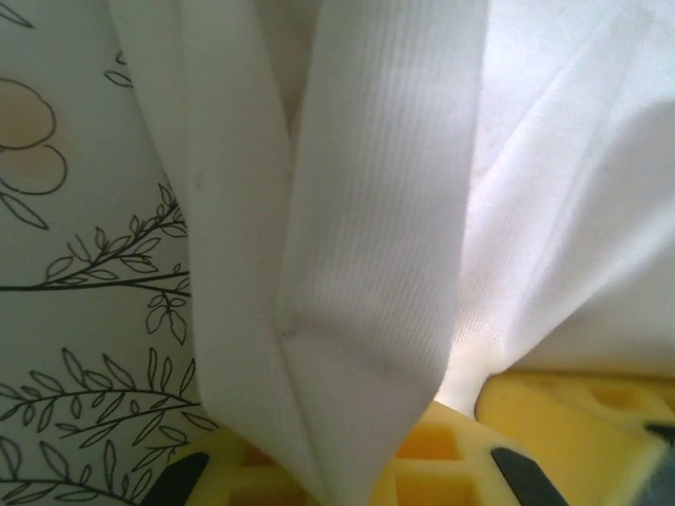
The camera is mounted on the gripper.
- more distant of the spot at pixel 522,438 / the spot at pixel 169,405: The spot at pixel 522,438.
- distance between the spot at pixel 242,44 and the spot at pixel 77,146: 3 centimetres.
- distance camera to the spot at pixel 425,180: 6 centimetres.
- depth to the spot at pixel 242,44: 7 centimetres.
- camera range to the spot at pixel 77,31: 6 centimetres.
- the spot at pixel 77,146 z distance from camera: 6 centimetres.
- the spot at pixel 425,180 distance from the spot at pixel 77,31: 6 centimetres.
